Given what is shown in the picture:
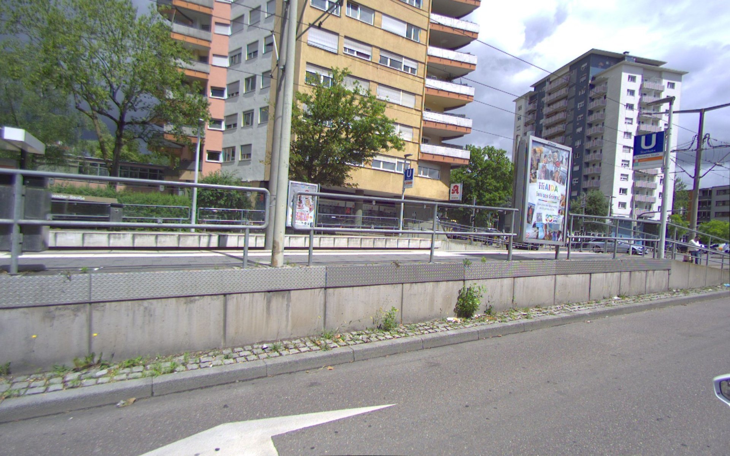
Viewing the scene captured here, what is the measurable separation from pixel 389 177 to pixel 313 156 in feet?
30.9

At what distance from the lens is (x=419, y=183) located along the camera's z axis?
33125 mm

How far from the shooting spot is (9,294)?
3.20m

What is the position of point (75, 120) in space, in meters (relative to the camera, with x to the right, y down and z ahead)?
(-23.37, -8.46, 29.89)

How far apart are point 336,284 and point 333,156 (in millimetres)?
22231

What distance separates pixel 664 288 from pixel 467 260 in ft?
23.2

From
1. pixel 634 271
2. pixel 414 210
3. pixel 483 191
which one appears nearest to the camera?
pixel 634 271

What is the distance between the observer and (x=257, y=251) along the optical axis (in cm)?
588

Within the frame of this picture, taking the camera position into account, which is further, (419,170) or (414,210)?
(419,170)

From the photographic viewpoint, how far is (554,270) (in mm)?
7149

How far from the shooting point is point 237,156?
105 feet

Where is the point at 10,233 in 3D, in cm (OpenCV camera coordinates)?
(-314, 2, 328)

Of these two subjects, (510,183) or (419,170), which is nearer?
(510,183)

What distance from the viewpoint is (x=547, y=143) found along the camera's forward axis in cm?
709

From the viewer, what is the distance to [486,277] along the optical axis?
6.21 metres

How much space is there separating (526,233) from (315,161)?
18.3 metres

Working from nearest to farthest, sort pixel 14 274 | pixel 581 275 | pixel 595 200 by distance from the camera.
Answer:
pixel 14 274
pixel 581 275
pixel 595 200

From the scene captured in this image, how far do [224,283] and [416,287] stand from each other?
2.67m

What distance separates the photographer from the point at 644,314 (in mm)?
6977

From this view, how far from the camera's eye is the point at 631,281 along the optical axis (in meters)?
8.77

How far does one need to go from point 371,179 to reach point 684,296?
2373cm

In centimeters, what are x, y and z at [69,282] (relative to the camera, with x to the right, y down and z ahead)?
(-271, 45, 340)

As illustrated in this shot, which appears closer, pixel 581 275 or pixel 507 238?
pixel 507 238
